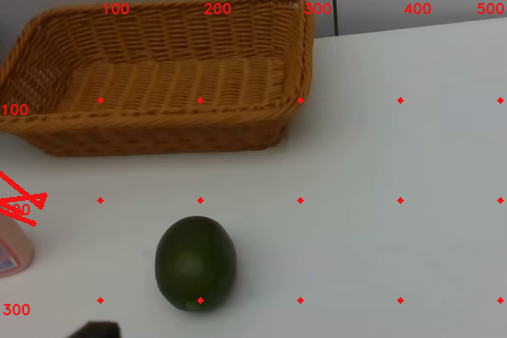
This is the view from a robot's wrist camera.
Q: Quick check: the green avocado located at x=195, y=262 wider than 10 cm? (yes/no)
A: no
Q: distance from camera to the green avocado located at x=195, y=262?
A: about 40.8 cm
